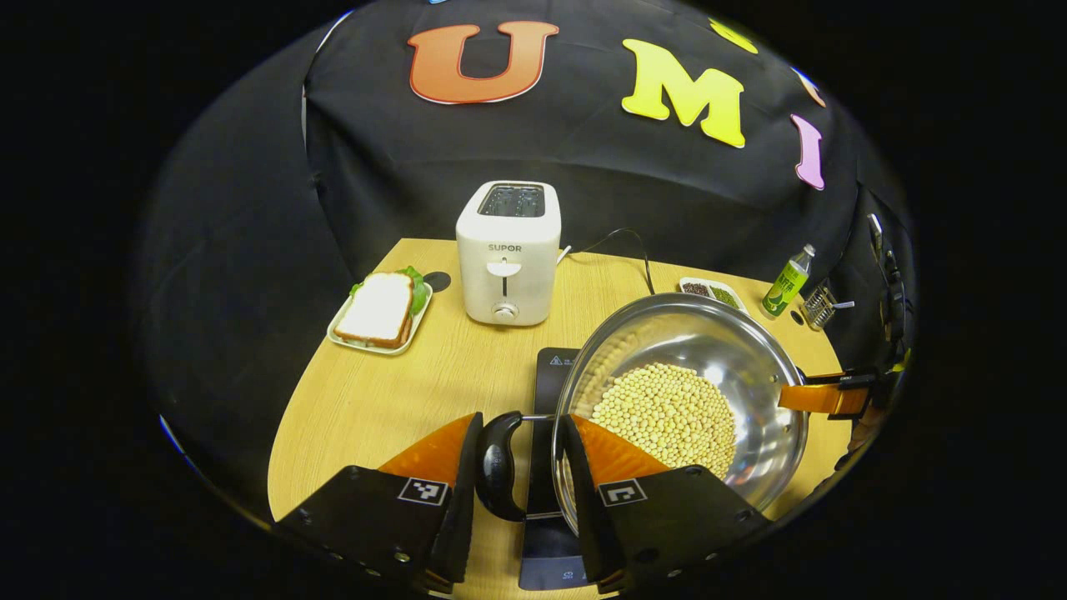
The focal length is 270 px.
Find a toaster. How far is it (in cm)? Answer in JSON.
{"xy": [508, 251], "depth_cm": 26.0}
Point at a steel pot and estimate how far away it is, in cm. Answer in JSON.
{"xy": [733, 350], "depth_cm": 21.6}
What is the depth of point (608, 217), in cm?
54.7
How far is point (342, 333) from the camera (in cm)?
27.0
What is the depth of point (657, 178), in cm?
47.4
